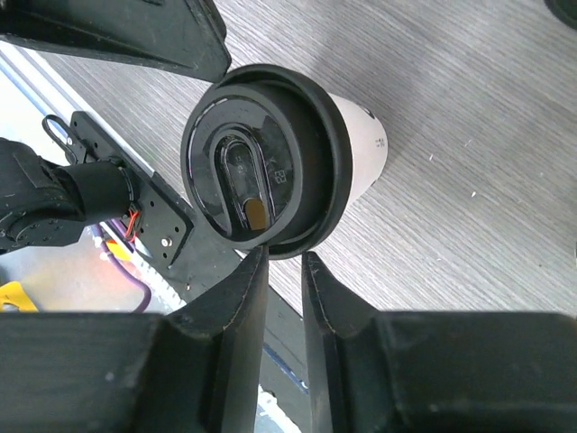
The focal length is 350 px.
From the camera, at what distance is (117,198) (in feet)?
1.168

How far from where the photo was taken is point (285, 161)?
137 mm

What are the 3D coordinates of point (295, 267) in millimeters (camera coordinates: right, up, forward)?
(5, -44, 305)

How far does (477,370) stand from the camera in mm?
31

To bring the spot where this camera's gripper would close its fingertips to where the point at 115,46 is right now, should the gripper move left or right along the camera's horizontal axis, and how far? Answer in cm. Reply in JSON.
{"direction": "left", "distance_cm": 5.9}

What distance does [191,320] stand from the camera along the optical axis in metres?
0.073

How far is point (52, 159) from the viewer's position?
0.460m

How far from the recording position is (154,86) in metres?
0.334

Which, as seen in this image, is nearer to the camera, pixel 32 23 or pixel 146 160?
pixel 32 23

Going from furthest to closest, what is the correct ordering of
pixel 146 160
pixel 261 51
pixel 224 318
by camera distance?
pixel 146 160, pixel 261 51, pixel 224 318

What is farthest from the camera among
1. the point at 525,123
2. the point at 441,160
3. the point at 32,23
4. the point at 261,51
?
the point at 261,51

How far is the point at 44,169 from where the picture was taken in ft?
0.986

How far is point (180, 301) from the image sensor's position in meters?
0.395

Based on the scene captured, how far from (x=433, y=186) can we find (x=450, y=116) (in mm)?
44

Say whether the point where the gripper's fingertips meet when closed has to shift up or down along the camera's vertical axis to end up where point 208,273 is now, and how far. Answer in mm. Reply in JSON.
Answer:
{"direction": "down", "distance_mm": 41}

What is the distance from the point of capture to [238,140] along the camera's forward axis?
0.146 m

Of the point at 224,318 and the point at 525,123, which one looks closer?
the point at 224,318

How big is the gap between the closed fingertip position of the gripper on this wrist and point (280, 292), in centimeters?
17.9

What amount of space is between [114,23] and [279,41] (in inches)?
6.33

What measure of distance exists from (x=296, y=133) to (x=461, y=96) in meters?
0.133

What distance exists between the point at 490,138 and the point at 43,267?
0.630m

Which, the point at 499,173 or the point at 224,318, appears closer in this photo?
the point at 224,318

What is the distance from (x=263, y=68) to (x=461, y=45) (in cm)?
13.0

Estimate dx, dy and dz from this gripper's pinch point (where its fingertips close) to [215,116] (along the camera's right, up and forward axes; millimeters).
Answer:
(-29, 60, 0)

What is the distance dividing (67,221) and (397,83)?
0.284 meters

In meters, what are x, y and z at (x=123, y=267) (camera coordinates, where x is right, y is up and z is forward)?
(-0.205, -0.063, 0.431)

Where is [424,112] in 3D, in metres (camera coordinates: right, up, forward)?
(0.085, 0.065, 0.222)
